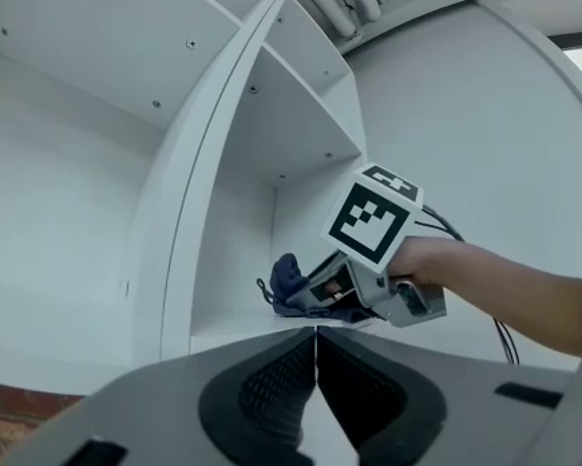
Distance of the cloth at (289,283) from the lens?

25.1 centimetres or so.

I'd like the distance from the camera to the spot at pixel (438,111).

57.7 centimetres from the camera.

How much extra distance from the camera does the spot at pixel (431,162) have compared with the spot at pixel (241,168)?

By about 14.1 centimetres.

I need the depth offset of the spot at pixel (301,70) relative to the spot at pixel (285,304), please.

That's about 19.9 centimetres.

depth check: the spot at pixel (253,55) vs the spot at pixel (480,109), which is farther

My answer is the spot at pixel (480,109).

